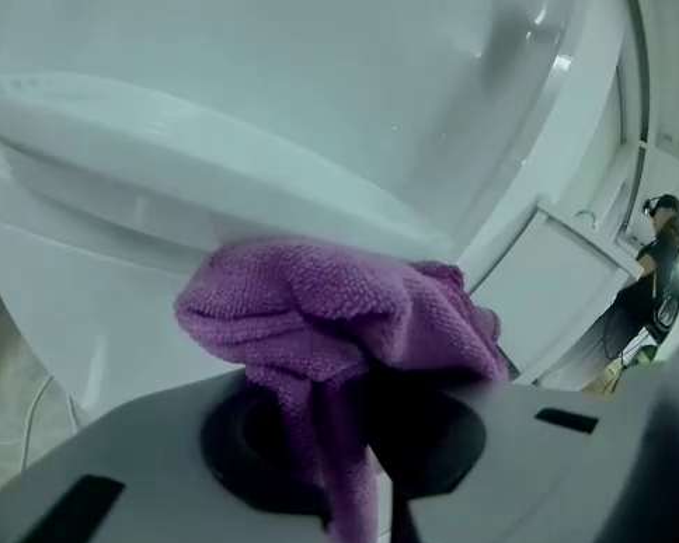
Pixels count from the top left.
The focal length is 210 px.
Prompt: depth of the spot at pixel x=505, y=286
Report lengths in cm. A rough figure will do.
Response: 84 centimeters.

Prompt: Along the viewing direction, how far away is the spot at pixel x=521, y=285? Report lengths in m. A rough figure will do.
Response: 0.79 meters.

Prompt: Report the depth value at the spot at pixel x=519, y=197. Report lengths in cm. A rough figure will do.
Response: 67 centimeters.

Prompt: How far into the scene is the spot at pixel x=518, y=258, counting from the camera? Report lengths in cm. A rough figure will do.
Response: 80 centimeters.

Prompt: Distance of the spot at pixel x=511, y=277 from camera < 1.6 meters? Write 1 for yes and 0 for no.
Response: 1

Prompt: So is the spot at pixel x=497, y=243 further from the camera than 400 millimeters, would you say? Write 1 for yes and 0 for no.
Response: 1

